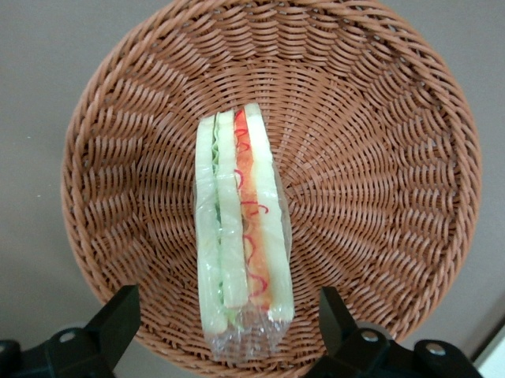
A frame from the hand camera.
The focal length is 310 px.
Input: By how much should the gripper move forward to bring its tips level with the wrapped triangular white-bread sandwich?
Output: 7 millimeters.
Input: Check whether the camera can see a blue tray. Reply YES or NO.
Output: NO.
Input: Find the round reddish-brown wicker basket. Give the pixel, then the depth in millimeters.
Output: (379, 157), 248 millimeters
